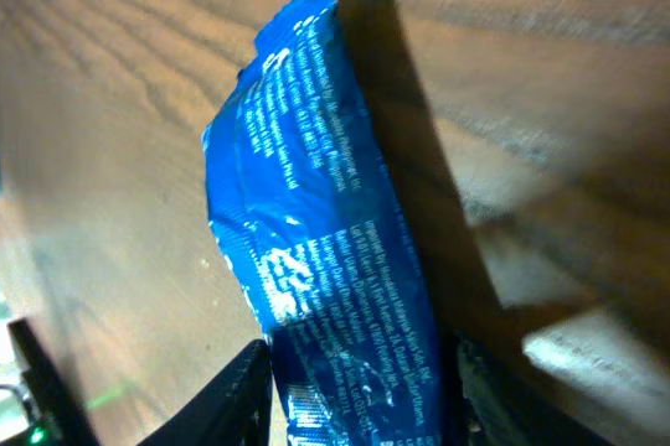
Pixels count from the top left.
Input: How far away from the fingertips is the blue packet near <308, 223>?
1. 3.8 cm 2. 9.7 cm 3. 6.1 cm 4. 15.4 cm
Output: 1
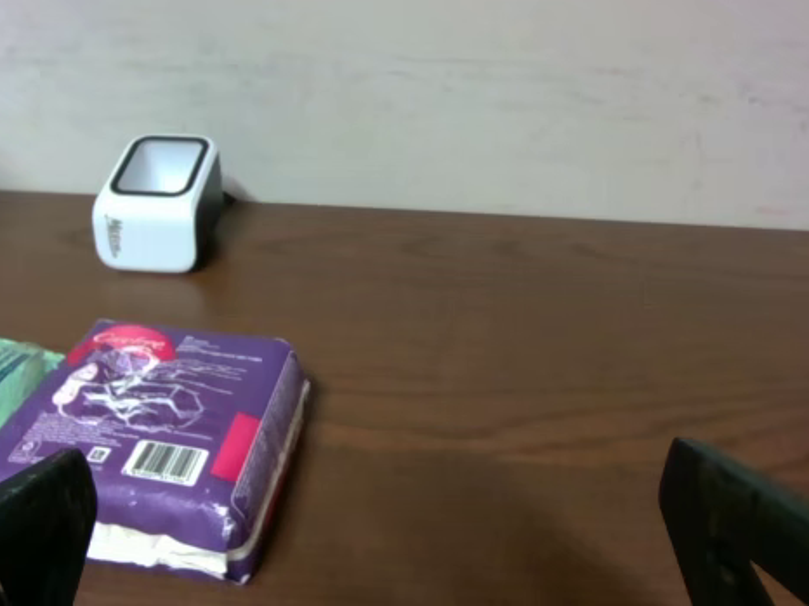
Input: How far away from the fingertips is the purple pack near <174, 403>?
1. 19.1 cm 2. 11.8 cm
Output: 1
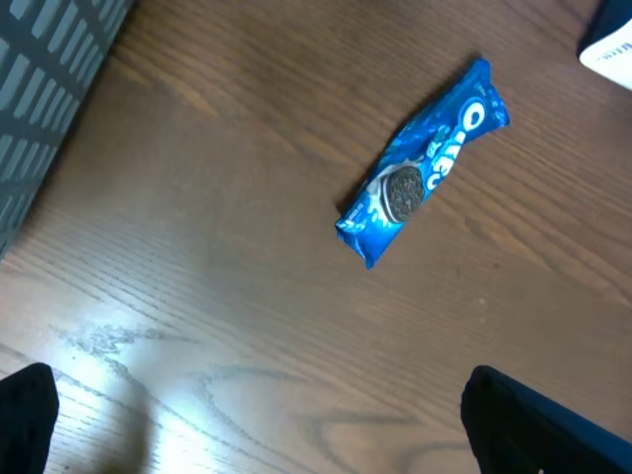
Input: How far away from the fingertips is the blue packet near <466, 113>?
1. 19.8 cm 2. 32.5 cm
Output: 2
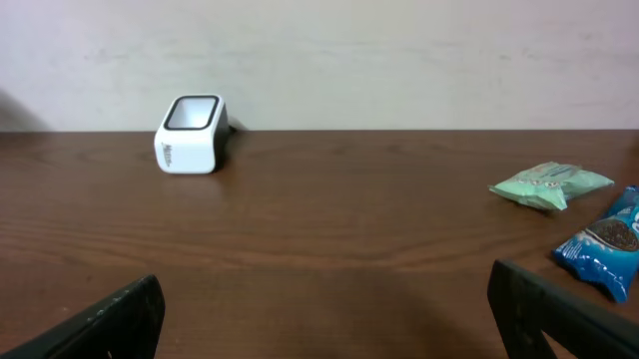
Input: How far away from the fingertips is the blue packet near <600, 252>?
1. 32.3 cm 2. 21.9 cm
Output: 1
